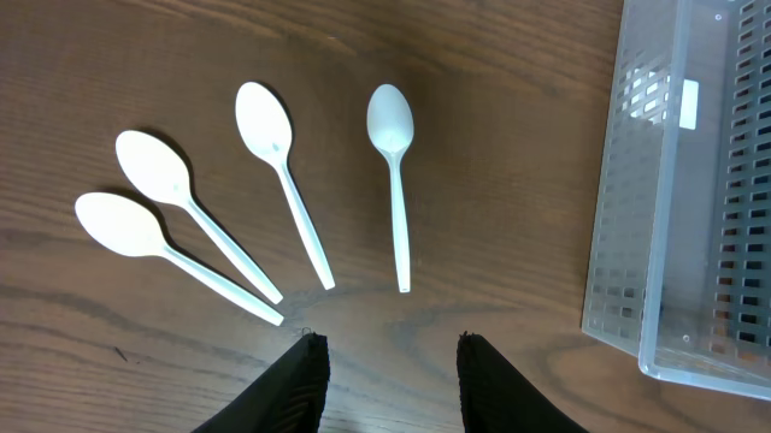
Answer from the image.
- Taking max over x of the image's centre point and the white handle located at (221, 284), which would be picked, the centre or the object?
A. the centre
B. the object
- A
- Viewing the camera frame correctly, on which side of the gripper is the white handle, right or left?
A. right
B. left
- B
